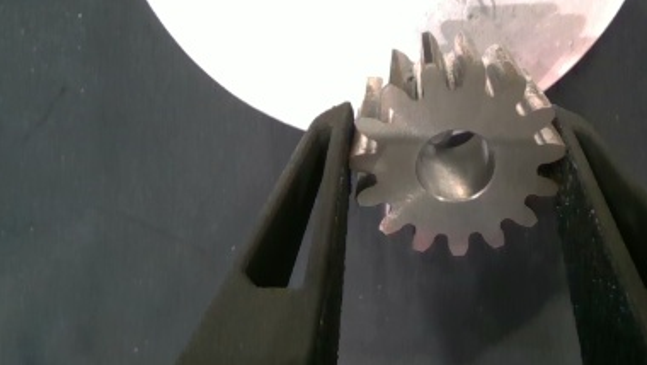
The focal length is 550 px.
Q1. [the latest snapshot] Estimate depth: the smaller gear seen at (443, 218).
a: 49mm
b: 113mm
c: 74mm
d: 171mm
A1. b

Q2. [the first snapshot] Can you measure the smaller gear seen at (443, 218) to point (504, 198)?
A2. 13mm.

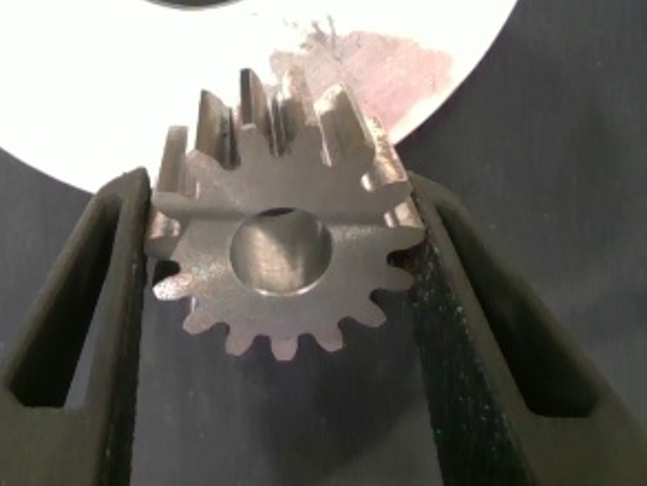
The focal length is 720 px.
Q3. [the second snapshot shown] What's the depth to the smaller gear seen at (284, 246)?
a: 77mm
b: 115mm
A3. b

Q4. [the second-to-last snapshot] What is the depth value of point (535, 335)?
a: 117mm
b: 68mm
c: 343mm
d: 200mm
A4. d

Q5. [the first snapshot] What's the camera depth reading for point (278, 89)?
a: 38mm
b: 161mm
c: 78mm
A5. b

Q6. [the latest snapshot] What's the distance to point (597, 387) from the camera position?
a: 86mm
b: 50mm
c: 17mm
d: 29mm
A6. a

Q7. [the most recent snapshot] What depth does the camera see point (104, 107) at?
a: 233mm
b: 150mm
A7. b

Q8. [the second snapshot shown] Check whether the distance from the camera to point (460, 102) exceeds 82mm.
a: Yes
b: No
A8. a

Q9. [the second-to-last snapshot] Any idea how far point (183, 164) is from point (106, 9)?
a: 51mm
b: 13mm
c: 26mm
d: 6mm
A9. a

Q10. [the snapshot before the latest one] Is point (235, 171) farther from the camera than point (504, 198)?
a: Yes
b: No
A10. a

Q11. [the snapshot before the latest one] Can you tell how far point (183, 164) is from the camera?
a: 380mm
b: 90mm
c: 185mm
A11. c

